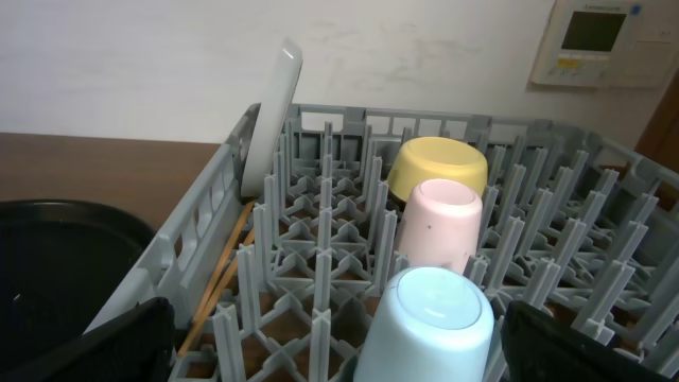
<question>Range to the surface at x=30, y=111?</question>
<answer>Approximately 58.7 cm</answer>
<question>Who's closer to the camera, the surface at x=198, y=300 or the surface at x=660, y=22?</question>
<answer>The surface at x=198, y=300</answer>
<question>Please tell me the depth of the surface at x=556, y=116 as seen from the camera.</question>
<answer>Approximately 59.6 cm</answer>
